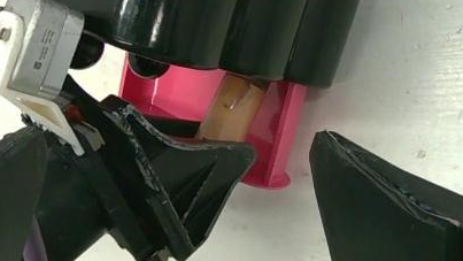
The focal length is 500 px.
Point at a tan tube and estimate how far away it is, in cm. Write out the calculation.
Pixel: (238, 98)
Edges: (212, 101), (253, 120)
Span in the image = sqrt((253 - 212)^2 + (120 - 101)^2) = 45 px
True span ≈ 2.9 cm
Depth = focal length * true span / span in the image = 500 * 2.9 / 45 = 32.2 cm
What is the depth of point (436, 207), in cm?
8.6
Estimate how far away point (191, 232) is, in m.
0.285
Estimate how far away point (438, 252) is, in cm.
7.6
